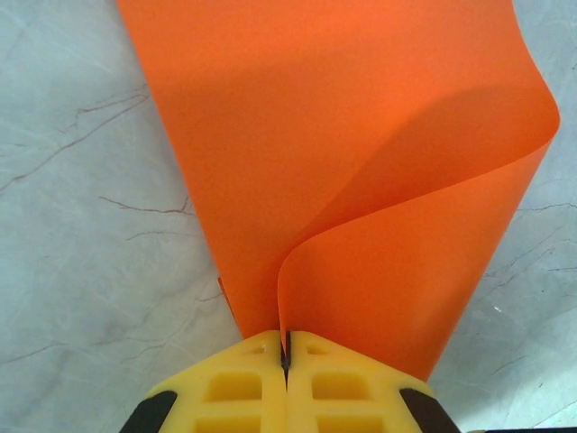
Query: Quick one: pixel [354, 299] or pixel [137, 122], which is farther out from the camera?
Result: Of the two, pixel [137, 122] and pixel [354, 299], the farther is pixel [354, 299].
Query: Camera distance of pixel [330, 148]?
Result: The depth of pixel [330, 148] is 0.086 m.
Query: What is the depth value of pixel [434, 64]?
Result: Judging by eye, pixel [434, 64] is 0.091 m from the camera.
Query: how far away is pixel [243, 132] from the camera in this shot
Result: Pixel [243, 132] has a depth from the camera of 0.078 m.
Query: What distance separates pixel [134, 262] from pixel [382, 18]?
Result: The segment joining pixel [134, 262] and pixel [382, 18] has a length of 0.080 m.
Query: What's the depth to pixel [382, 18]?
Result: From where the picture was taken, pixel [382, 18] is about 0.083 m away.
Query: What depth would a depth sensor at the camera report for pixel [134, 262]?
Result: Along the camera's viewing axis, pixel [134, 262] is 0.077 m out.
